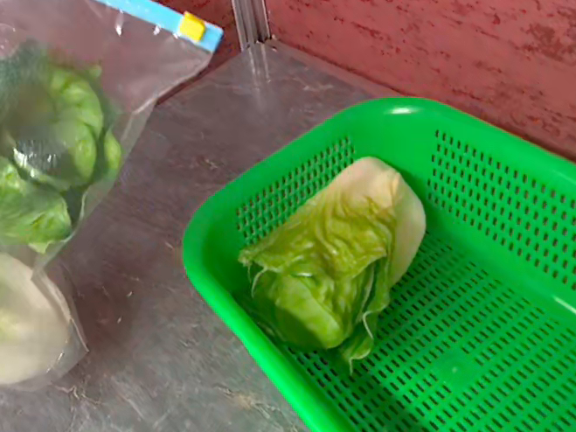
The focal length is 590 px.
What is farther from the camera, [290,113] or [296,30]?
[296,30]

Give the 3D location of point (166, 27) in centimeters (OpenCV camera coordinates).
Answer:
(-6.1, -8.7, 27.9)

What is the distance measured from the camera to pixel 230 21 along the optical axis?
2.861 ft

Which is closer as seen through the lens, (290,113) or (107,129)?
(107,129)

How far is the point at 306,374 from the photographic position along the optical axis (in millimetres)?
497

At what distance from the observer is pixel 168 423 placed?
1.594 feet

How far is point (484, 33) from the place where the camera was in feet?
2.044

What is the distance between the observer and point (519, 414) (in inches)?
18.38

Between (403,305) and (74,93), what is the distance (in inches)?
13.26

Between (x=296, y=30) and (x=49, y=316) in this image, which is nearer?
(x=49, y=316)

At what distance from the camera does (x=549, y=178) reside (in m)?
0.489

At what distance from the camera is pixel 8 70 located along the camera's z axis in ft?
0.939

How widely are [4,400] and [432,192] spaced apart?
428mm

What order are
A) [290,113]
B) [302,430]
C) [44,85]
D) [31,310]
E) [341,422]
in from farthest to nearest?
1. [290,113]
2. [302,430]
3. [341,422]
4. [31,310]
5. [44,85]

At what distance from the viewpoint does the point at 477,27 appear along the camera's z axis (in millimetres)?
625

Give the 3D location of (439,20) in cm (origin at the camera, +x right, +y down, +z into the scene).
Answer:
(14.9, -19.3, 65.2)

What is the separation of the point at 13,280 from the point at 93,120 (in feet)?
0.353

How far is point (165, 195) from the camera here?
2.183 feet

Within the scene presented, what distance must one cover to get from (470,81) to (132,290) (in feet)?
1.341

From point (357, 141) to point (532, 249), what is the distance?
0.517 ft

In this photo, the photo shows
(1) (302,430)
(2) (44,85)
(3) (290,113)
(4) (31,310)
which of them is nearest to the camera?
(2) (44,85)

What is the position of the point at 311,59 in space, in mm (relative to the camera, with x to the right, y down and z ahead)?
(25, -200, 809)

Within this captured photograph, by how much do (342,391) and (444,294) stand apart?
118 mm
